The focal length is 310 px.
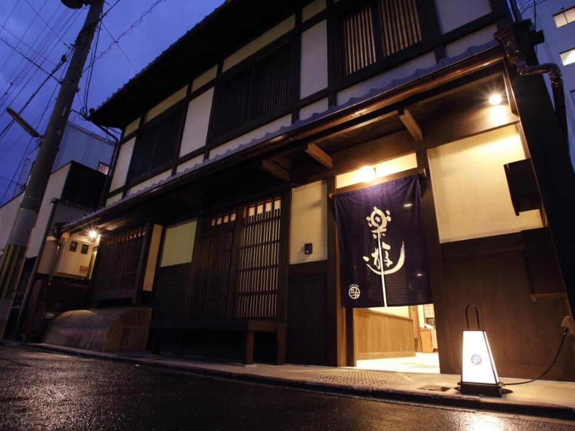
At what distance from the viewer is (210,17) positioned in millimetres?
9244

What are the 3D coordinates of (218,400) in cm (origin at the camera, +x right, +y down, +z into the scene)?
(-62, 167, 277)

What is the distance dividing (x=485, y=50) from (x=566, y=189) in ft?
6.80

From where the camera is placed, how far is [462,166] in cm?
520

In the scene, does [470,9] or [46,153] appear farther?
[46,153]

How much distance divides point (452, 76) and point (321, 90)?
11.2 ft

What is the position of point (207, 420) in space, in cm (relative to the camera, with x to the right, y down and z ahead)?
(-55, 140, 211)

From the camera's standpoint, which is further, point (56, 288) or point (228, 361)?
point (56, 288)

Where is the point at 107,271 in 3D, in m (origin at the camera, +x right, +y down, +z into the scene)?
(-6.42, 1.99, 11.06)

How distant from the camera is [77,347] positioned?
7.94 meters

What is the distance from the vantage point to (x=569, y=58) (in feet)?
66.7

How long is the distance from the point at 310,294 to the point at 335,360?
1.29 m

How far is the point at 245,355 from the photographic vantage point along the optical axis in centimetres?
558

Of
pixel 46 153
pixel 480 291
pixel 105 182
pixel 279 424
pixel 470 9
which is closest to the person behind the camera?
pixel 279 424

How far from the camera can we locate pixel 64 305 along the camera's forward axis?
1071cm

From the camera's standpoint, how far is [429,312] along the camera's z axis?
14877mm

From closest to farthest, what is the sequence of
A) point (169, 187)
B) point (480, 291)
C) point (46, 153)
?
point (480, 291), point (169, 187), point (46, 153)

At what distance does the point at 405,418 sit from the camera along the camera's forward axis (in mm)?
2335

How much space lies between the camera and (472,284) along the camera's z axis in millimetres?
4611

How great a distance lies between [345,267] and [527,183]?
121 inches

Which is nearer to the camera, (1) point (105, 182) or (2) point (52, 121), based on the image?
(2) point (52, 121)

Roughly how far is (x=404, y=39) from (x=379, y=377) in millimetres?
6350

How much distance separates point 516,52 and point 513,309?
343 centimetres
